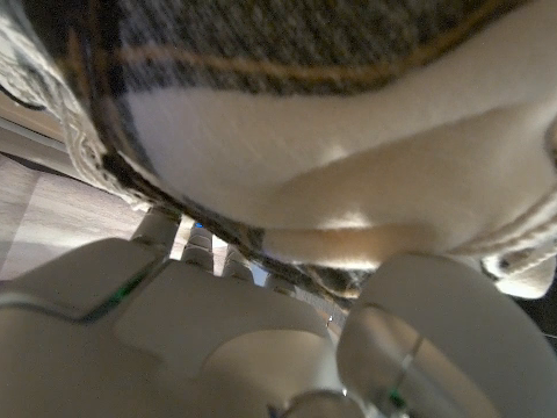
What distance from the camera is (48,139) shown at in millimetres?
433

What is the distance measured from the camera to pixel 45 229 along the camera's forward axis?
42.6 cm

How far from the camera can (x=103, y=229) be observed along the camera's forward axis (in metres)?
0.499

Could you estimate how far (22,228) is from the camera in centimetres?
40.1

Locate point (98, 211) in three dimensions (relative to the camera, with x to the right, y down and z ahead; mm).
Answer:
(-337, 6, 484)

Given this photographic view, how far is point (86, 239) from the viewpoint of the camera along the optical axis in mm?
481

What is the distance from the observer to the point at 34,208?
41.0 cm

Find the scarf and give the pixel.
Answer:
(320, 129)

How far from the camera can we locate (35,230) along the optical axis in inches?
16.35

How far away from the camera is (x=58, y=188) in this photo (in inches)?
16.93
